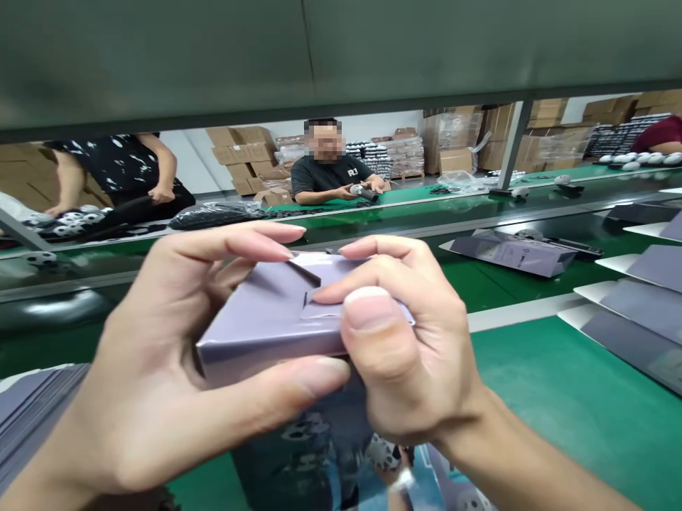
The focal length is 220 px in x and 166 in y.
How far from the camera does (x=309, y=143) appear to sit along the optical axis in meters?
1.12

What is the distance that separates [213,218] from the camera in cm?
109.2

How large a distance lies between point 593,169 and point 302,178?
203.4 centimetres

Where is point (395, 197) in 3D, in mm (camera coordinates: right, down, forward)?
(306, -426, 1182)

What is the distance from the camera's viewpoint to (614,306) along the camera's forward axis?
23.5cm

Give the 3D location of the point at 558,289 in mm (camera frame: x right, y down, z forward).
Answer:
(415, 87, 359)

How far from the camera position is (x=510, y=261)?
41.2 cm

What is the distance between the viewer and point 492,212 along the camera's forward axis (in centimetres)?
108.4

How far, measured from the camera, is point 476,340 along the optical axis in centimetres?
29.4

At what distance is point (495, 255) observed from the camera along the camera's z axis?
0.44 meters

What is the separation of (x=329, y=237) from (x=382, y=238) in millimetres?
1461

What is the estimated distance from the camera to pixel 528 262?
0.38 metres

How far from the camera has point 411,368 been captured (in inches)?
2.35

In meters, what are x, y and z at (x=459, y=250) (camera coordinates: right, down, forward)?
(0.300, -0.017, 0.517)
